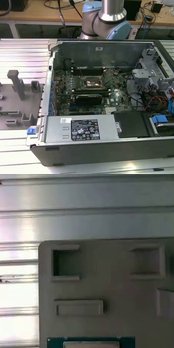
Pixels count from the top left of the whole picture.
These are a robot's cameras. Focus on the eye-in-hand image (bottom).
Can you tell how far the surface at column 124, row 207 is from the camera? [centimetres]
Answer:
approximately 37.5cm
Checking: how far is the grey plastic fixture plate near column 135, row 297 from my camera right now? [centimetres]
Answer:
approximately 36.4cm
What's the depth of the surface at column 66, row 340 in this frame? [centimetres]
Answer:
approximately 14.8cm
